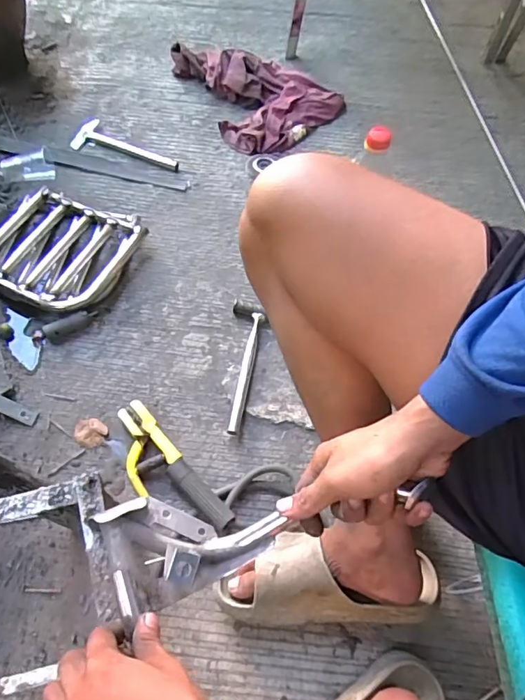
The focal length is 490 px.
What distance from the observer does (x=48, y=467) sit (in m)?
0.745

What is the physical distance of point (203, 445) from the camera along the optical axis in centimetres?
78.7

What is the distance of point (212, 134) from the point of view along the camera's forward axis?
1.142m

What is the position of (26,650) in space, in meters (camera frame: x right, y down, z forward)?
(-0.323, 0.411, 0.623)

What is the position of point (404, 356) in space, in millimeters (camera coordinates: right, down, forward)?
(123, 7, 455)

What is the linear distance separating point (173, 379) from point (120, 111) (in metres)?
0.712

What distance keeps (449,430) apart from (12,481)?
469 millimetres

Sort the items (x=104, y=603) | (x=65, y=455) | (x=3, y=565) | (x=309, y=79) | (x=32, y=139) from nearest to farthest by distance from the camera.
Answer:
(x=104, y=603)
(x=3, y=565)
(x=65, y=455)
(x=32, y=139)
(x=309, y=79)

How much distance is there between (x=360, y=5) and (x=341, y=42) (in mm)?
175

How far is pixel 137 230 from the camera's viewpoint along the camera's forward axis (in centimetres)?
92.0

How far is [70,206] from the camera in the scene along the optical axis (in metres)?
0.957

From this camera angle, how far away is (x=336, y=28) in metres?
1.359

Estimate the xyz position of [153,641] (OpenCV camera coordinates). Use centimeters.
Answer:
(-8.4, 22.2, 35.9)

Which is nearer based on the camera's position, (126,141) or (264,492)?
(264,492)

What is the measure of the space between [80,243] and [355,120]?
2.265 ft

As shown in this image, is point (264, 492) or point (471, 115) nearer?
point (264, 492)

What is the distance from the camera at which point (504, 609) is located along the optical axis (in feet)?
1.533

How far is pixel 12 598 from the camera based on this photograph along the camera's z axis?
2.110 feet

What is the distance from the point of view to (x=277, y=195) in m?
0.463

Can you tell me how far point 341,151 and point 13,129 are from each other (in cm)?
74.8

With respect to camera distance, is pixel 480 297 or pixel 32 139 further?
pixel 32 139

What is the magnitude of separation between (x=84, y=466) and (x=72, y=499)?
1.046 ft

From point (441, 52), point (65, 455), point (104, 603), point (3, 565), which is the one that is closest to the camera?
point (104, 603)
